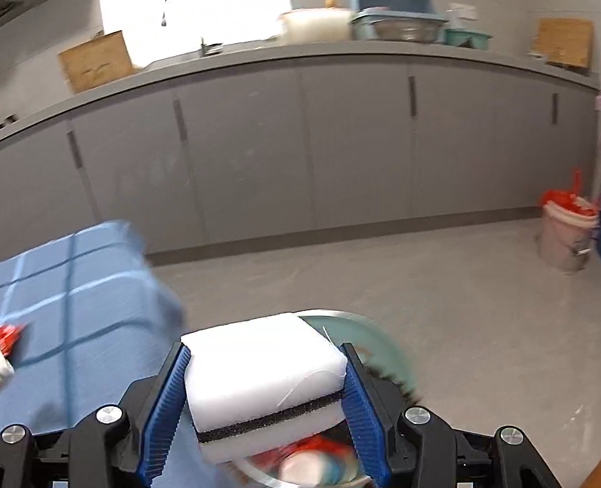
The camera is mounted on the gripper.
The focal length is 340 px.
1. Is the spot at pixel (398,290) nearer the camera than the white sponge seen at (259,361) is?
no
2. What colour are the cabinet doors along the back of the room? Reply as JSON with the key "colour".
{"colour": "grey"}
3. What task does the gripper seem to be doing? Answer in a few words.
Moving a sponge-like block over a container
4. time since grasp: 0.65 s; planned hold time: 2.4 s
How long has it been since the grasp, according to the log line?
0.65 s
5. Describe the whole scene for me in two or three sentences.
A black and blue gripper holds a white block with a dark stripe above a round, pale green container with various items in it. A blue checked cloth is on the left, and a pale bucket with something red on top stands on the floor at the right. Behind them is a long row of grey cabinets with boards and tubs on the counter.
